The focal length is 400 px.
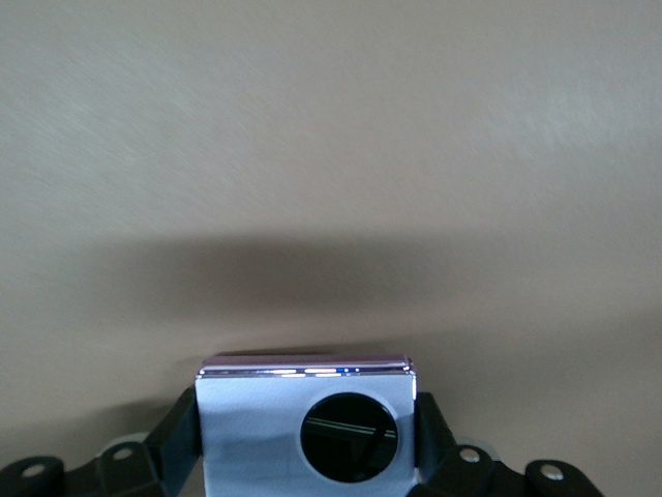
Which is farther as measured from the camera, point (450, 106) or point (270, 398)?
point (450, 106)

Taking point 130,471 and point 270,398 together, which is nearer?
point 130,471

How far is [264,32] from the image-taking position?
137mm

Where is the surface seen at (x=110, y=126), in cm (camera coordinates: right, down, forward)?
(-7.3, -4.1, 13.0)

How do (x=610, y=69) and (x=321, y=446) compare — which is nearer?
(x=321, y=446)

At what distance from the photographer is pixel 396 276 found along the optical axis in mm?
158

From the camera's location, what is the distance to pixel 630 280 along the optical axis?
0.596 feet

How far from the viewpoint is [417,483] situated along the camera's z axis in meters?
0.134

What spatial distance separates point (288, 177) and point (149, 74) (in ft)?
0.183

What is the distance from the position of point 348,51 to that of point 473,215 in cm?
8.0

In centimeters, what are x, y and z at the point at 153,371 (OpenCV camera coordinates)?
(-6.6, 4.3, 14.5)

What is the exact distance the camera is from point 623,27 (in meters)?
0.164

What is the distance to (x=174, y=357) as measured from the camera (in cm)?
14.6

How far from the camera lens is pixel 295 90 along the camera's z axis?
0.142 meters

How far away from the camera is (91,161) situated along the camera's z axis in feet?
0.427

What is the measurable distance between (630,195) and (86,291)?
22.3 centimetres

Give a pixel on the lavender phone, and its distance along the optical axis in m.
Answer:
(308, 418), 0.132 m

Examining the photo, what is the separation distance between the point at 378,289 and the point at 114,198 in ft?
0.328
